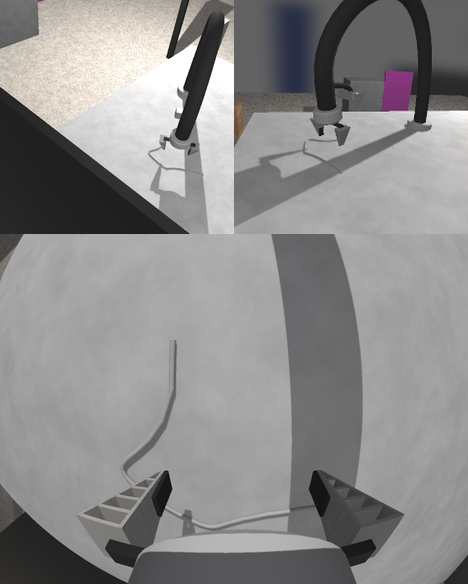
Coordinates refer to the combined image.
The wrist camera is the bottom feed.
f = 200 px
In terms of depth, which comes first from the camera: the surface at (101, 295) or the surface at (442, 508)? The surface at (101, 295).
Give me the range from the camera to the surface at (162, 409). Round it. About 13 cm.
In this image, is the surface at (407, 449) over 9 cm away from the camera? True or false? True.
Next, the distance between the surface at (391, 478) and the surface at (442, 508). Round it. About 19 cm.
Would you say the surface at (49, 348) lies more than 7 cm from where the camera is? True or false? True.
I want the one farther from the camera, the surface at (417, 345) or the surface at (391, 478). The surface at (391, 478).
Let me check the distance from the surface at (49, 348) to the surface at (407, 449). Round it. About 34 cm.
